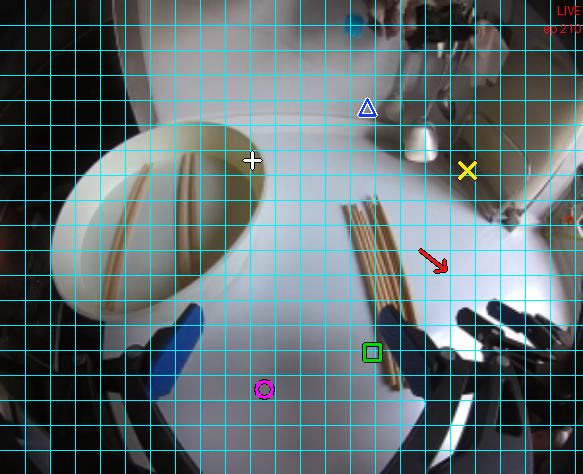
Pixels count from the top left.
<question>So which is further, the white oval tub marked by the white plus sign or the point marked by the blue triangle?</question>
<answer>the point marked by the blue triangle</answer>
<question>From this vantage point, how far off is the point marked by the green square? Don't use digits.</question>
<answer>eight inches</answer>
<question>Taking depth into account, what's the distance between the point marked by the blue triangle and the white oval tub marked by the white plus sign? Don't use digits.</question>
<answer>twelve inches</answer>
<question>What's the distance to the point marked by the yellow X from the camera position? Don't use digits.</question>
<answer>fifteen inches</answer>
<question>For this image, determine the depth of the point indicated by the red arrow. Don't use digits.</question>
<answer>ten inches</answer>
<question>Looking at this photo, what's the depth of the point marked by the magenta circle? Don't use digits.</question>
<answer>seven inches</answer>
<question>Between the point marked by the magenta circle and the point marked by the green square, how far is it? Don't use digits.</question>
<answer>four inches</answer>
